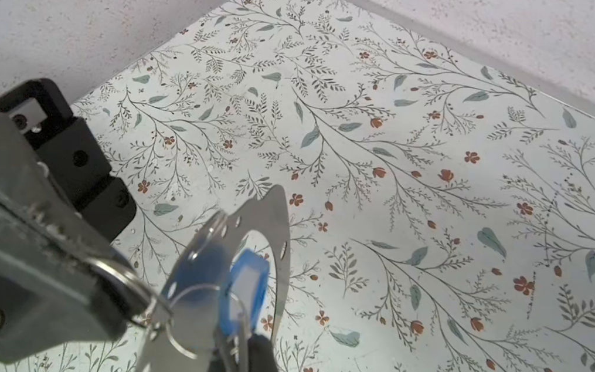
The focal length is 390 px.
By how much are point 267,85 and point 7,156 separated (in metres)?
0.508

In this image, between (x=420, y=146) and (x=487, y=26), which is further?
(x=487, y=26)

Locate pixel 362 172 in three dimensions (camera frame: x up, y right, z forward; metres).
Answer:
(0.019, 0.076, 0.500)

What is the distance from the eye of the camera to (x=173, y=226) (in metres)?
0.480

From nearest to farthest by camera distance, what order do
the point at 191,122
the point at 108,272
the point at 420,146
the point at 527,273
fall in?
the point at 108,272
the point at 527,273
the point at 420,146
the point at 191,122

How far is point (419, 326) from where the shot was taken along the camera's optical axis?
409mm

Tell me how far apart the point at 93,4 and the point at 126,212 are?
1.950 feet

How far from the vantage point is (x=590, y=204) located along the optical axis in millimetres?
460

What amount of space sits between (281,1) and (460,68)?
0.328m

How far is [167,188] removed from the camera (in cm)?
50.9

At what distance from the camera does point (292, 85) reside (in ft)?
1.918

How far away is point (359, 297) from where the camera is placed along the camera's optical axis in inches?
16.75

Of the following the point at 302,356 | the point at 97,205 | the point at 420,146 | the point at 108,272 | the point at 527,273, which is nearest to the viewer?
the point at 108,272

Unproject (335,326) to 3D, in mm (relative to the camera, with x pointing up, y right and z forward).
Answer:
(-125, 33, 413)

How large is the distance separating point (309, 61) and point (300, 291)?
0.338 meters

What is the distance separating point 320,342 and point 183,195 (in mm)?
232

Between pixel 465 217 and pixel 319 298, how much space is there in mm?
179

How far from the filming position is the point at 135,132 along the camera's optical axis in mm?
563

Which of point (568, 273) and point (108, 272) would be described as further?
point (568, 273)

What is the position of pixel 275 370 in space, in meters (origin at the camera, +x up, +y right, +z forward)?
(-0.035, -0.005, 0.086)

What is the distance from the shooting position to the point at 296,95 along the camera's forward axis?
57.3cm

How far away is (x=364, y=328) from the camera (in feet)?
1.345
